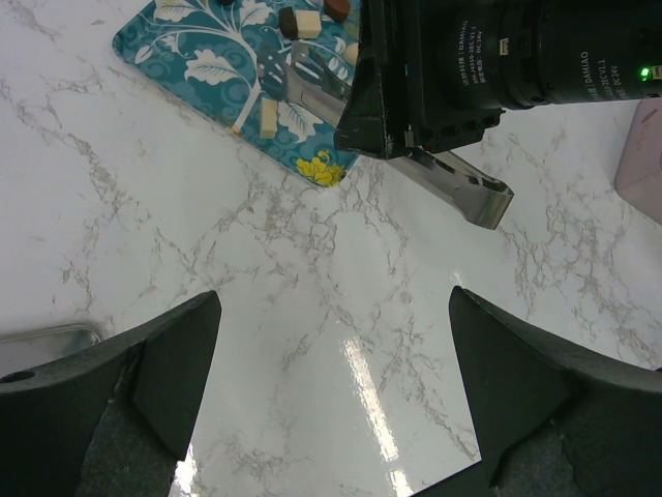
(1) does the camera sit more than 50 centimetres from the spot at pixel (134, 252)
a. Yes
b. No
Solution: b
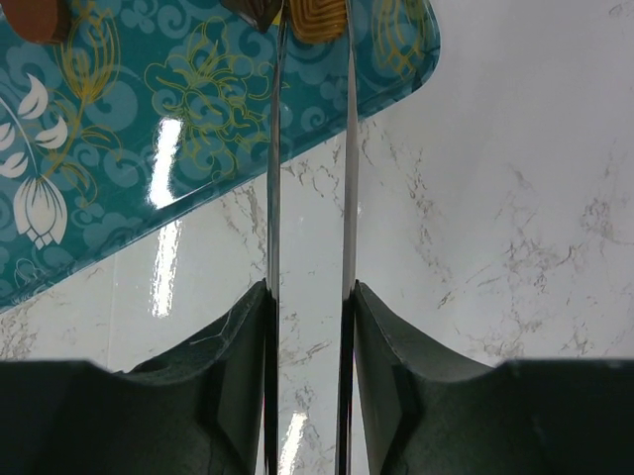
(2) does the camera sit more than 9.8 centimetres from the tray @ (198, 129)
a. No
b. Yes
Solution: b
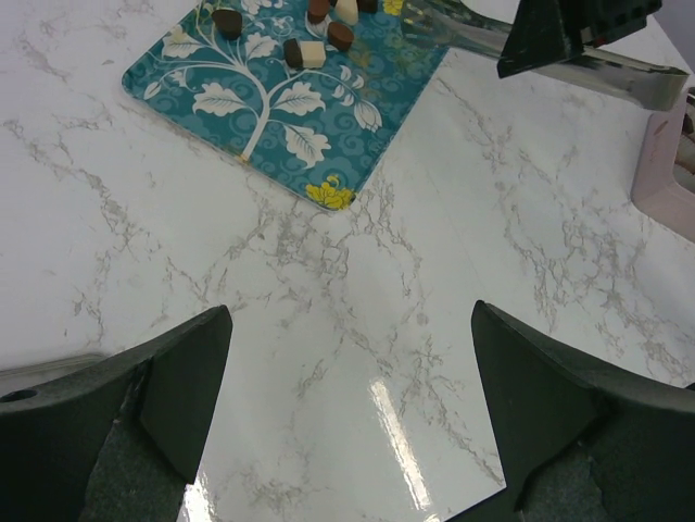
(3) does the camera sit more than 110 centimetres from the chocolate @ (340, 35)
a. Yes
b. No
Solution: b
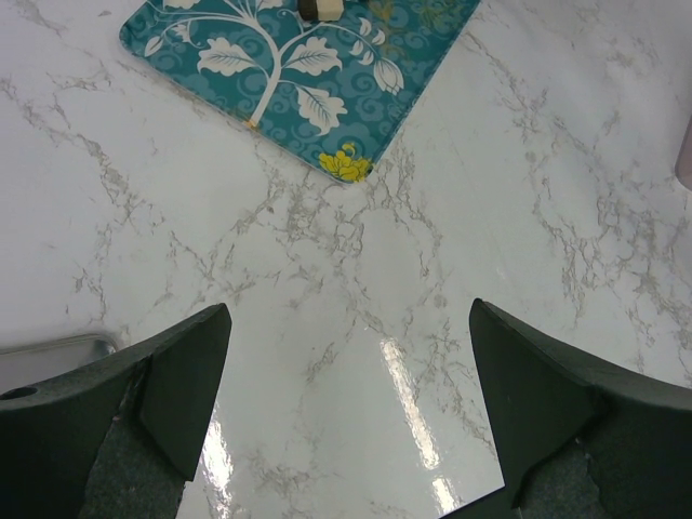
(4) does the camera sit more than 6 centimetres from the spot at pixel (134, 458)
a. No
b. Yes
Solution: b
